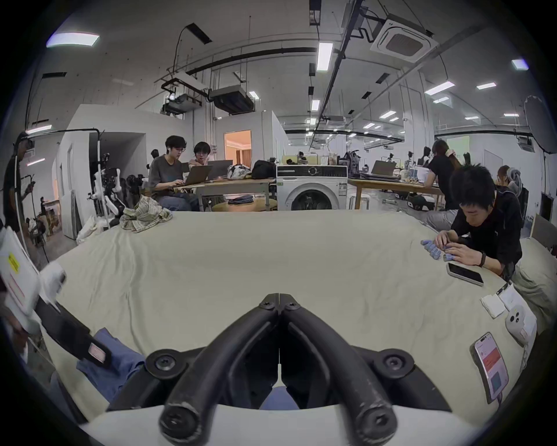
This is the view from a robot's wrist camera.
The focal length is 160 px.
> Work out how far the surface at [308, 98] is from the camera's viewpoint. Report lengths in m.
6.249 metres, roughly.
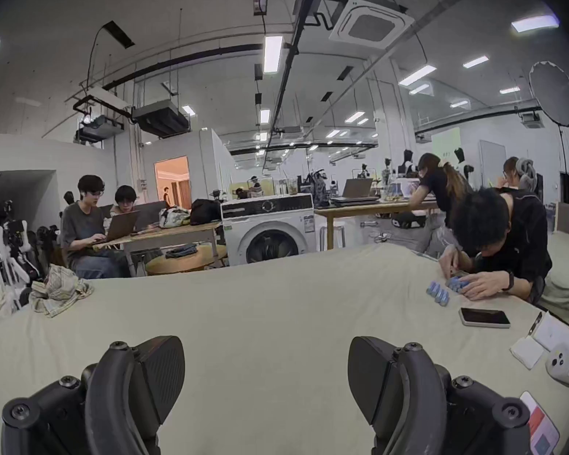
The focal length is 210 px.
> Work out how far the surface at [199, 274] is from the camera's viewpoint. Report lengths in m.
0.860 metres, roughly.
